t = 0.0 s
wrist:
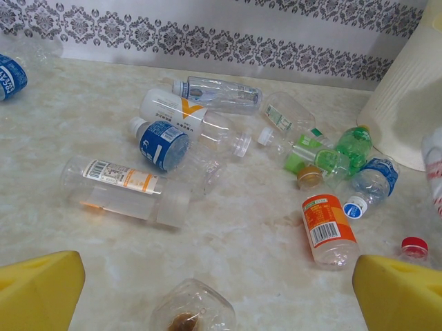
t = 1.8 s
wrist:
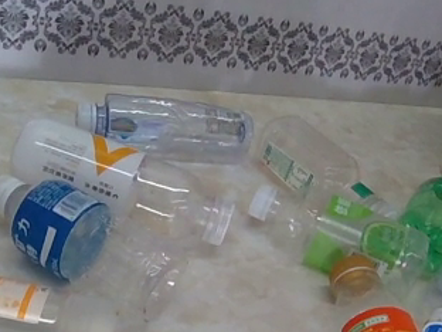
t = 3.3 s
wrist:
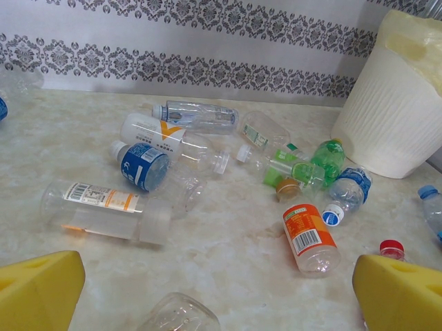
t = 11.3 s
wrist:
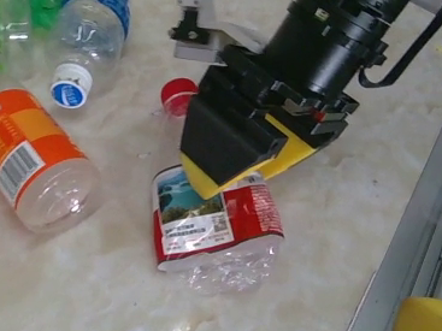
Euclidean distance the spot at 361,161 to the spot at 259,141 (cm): 20.7
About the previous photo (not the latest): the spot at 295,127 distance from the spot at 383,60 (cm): 24.3
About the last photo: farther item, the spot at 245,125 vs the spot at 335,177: spot at 335,177
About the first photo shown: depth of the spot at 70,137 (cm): 42.0
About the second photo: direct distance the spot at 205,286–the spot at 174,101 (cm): 21.4
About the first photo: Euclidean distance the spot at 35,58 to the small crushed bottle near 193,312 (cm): 55.6
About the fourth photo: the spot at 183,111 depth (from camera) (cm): 39.6
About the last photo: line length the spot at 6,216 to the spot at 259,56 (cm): 19.9
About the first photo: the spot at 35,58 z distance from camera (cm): 53.4
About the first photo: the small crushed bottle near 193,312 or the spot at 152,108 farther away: spot at 152,108
